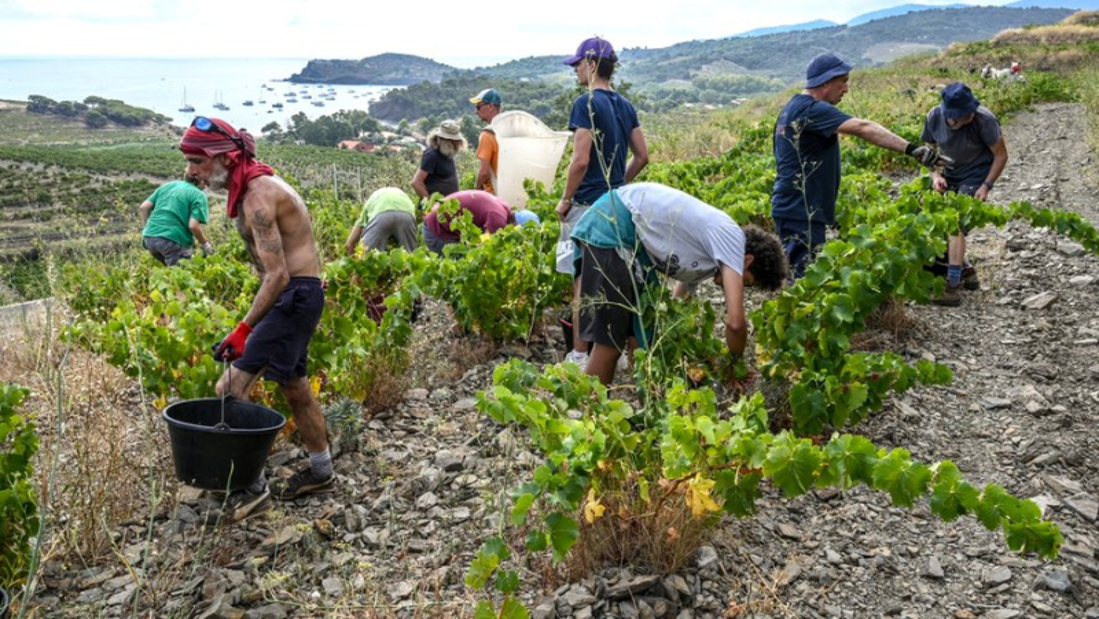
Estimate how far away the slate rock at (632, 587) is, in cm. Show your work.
Edge pixels: (603, 596), (659, 579)
Real size ≈ 19.5 cm
Apparent size = √((659 - 603)² + (596 - 579)²) = 59 px
Focal length ≈ 790 px
Depth = focal length × real size / apparent size = 790 × 19.5 / 59 = 261.1 cm
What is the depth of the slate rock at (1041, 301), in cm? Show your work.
Edge pixels: (1022, 307), (1057, 295)
Real size ≈ 25.2 cm
Apparent size = √((1057 - 1022)² + (307 - 295)²) = 37 px
Depth = focal length × real size / apparent size = 790 × 25.2 / 37 = 538.1 cm
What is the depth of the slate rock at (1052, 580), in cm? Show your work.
Edge pixels: (1035, 580), (1073, 586)
Real size ≈ 13.3 cm
Apparent size = √((1073 - 1035)² + (586 - 580)²) = 38 px
Depth = focal length × real size / apparent size = 790 × 13.3 / 38 = 276.5 cm
